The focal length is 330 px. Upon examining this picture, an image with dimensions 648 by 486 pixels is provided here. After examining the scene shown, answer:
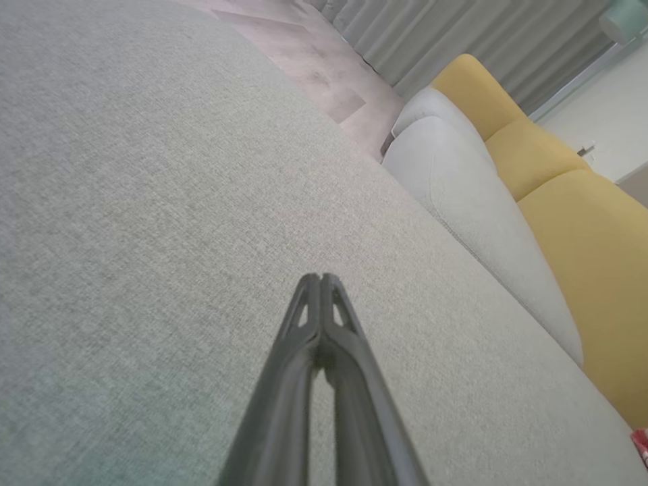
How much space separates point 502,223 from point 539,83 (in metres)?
3.201

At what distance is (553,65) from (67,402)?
4.073 m

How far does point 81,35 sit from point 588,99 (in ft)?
10.996

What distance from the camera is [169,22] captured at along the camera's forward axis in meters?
0.298

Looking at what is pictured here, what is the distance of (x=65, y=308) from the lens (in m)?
0.116

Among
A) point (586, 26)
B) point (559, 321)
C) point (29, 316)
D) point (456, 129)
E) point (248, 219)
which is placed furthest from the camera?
point (586, 26)

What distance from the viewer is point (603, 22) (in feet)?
8.303

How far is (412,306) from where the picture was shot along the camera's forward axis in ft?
0.810

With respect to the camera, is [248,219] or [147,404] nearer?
[147,404]

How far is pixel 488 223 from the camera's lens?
72.7cm

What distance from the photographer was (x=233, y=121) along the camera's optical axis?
0.814 feet

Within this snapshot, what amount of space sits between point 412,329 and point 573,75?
3967 millimetres

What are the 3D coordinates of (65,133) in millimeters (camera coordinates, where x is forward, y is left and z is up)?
(154, 123, 52)

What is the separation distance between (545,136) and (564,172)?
0.575 meters

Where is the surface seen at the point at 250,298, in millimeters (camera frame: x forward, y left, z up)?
(164, 37, -28)

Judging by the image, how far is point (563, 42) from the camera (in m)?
2.974

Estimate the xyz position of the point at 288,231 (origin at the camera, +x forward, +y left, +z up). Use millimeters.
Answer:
(209, 22, 7)

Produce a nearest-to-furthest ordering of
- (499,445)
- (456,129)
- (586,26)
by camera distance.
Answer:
(499,445) < (456,129) < (586,26)

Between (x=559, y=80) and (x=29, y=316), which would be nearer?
(x=29, y=316)

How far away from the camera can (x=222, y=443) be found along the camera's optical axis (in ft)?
0.403

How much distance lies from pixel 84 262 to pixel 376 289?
0.168m

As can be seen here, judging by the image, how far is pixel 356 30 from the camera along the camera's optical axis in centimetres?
332.0

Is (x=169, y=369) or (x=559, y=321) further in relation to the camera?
(x=559, y=321)
